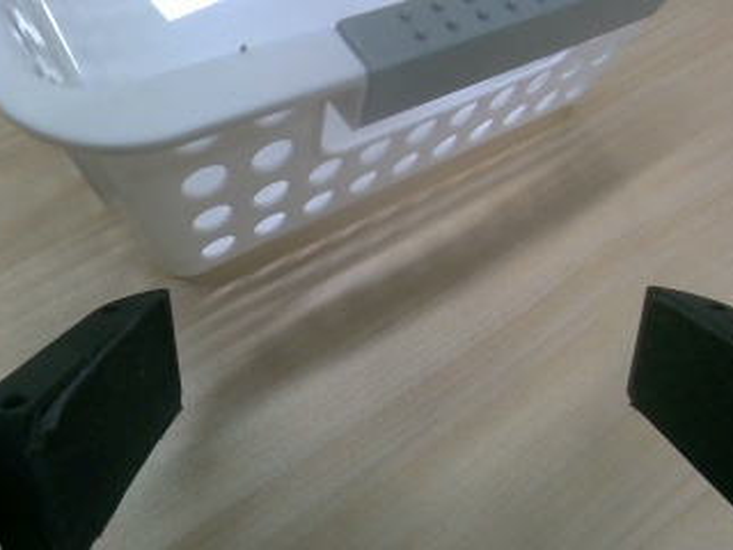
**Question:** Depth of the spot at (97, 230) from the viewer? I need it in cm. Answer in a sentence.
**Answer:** The camera is separated from the spot at (97, 230) by 13.5 cm.

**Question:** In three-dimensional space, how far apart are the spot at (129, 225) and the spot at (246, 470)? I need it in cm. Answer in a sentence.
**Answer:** Going straight from the spot at (129, 225) to the spot at (246, 470) covers 7.4 cm.

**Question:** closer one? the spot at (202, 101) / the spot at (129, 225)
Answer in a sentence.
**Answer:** Between the spot at (202, 101) and the spot at (129, 225), the lens is nearest to the spot at (202, 101).

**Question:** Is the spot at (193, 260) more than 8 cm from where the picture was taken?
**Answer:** Yes.

